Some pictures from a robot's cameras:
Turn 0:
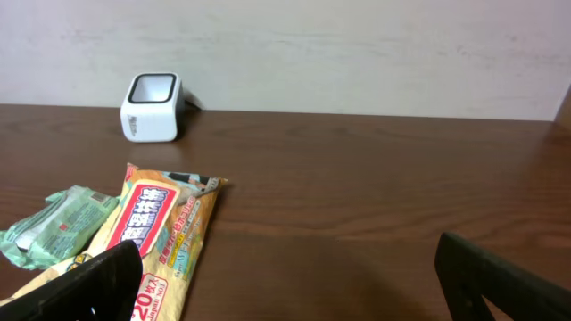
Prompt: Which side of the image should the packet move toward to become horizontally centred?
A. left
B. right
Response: B

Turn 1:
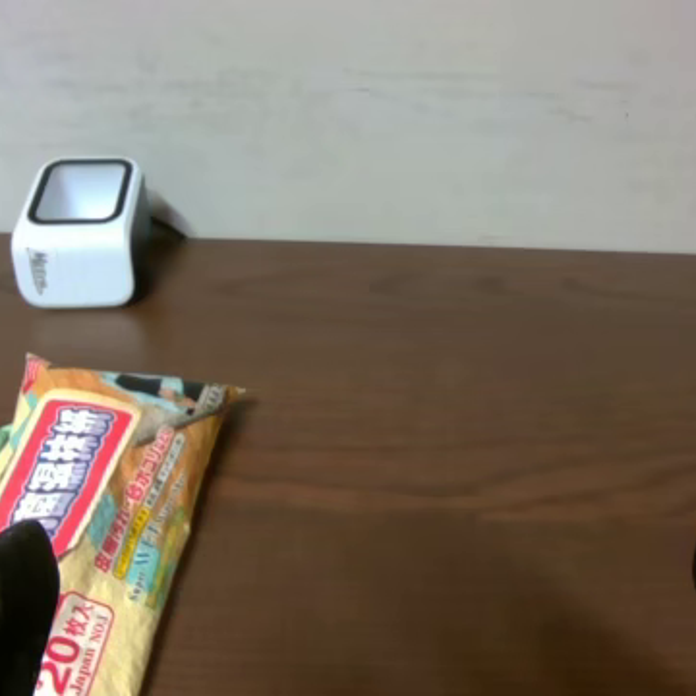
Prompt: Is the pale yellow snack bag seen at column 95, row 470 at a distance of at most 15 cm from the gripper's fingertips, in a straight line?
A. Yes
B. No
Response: B

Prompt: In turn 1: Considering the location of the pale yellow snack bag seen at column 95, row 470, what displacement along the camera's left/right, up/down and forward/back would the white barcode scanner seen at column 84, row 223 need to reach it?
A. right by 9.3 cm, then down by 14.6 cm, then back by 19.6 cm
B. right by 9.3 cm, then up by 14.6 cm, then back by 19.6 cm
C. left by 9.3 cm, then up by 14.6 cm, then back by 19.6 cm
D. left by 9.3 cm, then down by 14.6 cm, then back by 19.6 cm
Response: A

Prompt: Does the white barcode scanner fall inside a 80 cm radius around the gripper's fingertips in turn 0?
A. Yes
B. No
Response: A

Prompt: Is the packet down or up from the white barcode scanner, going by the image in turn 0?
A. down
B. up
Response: A

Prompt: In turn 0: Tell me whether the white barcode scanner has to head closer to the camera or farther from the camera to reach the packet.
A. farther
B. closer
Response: B

